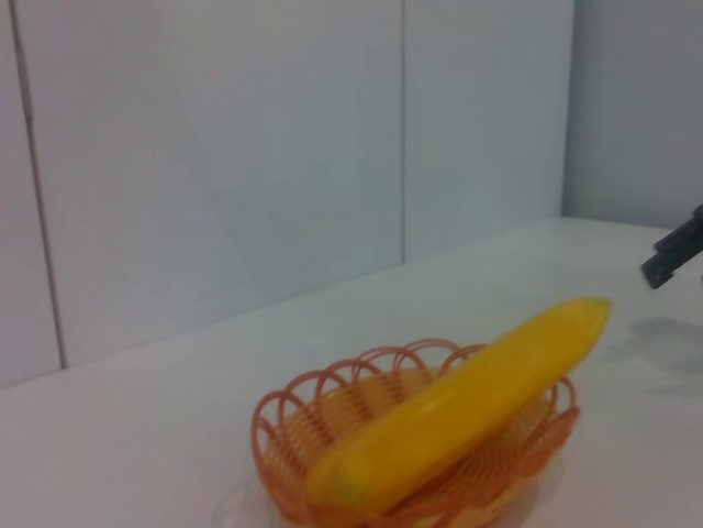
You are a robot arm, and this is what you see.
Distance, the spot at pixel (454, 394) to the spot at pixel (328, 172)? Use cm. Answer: Estimated: 37.4 cm.
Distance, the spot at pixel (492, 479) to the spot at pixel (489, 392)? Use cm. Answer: Estimated: 4.4 cm.
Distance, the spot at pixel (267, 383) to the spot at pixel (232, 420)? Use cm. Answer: Estimated: 5.6 cm.
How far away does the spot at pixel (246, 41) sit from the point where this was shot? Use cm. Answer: Around 56.1 cm.
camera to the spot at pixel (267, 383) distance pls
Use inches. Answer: It's 18.7 in away.
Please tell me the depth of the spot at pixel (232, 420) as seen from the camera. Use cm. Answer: 42.3 cm from the camera.
